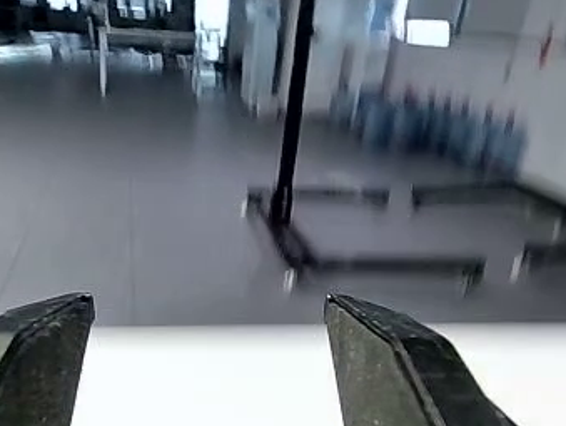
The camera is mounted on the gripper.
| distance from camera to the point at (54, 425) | 7.2 cm. |
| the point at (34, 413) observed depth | 6.5 cm. |
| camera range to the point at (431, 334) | 7.6 cm. |
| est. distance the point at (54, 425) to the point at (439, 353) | 5.8 cm. |
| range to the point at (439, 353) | 7.1 cm. |
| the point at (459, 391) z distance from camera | 6.5 cm. |
